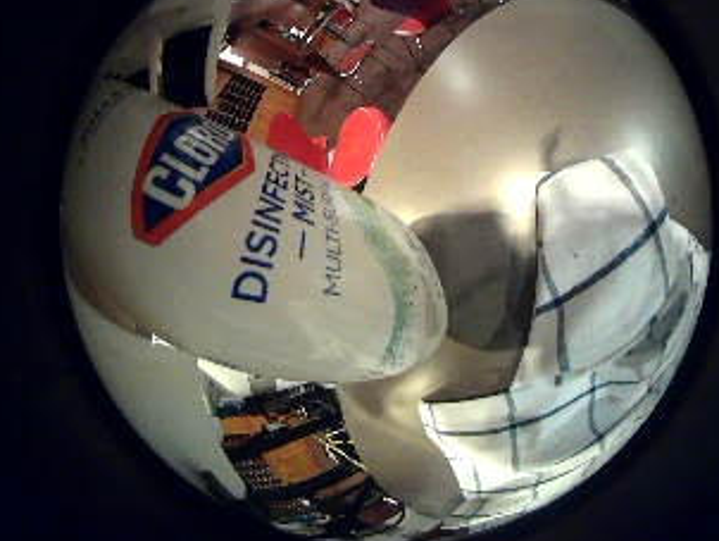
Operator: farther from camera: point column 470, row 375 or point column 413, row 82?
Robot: point column 413, row 82
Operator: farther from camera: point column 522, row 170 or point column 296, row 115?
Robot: point column 296, row 115
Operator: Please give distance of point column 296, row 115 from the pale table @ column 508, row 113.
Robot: 150.7 inches
